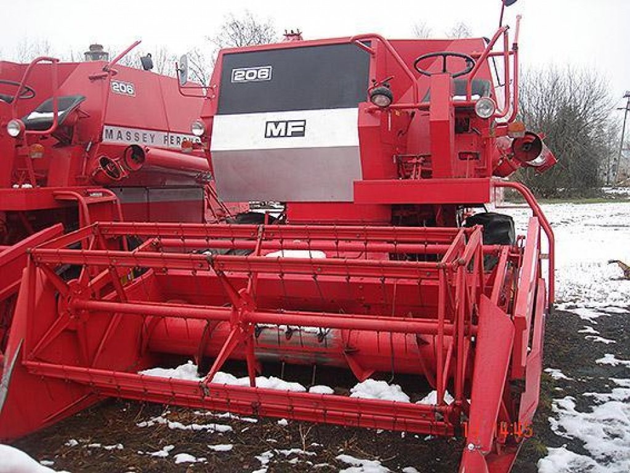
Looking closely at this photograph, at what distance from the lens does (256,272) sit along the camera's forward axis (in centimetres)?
335

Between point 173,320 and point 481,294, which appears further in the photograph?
point 173,320

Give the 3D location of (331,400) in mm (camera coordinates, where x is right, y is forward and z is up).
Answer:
(83, 3051, -817)

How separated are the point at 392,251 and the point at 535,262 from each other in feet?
3.38

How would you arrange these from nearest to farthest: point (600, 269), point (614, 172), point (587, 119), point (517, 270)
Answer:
1. point (517, 270)
2. point (600, 269)
3. point (587, 119)
4. point (614, 172)

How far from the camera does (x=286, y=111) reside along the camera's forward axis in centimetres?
541

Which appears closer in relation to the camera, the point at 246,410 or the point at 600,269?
the point at 246,410

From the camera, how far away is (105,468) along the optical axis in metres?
3.33

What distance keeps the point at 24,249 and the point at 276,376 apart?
199 cm

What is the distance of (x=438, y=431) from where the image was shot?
2918 millimetres

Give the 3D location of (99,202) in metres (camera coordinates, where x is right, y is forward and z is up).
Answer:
(-1.95, 5.54, 0.31)

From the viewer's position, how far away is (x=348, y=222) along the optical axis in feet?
17.4

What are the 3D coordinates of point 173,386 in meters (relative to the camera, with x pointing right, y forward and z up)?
(-0.77, 3.33, -0.82)

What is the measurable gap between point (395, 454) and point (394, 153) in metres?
2.48

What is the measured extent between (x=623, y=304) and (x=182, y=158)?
529 centimetres

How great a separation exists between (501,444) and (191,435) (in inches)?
72.3

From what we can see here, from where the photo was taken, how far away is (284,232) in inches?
157

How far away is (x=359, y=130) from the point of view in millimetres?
4914

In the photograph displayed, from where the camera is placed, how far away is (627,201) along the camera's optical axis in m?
28.1

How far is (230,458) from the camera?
3449 mm

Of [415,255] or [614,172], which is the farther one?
[614,172]

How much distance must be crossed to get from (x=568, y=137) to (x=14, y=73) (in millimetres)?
32596

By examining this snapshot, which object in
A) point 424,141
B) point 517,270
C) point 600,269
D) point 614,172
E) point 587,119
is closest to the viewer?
point 517,270
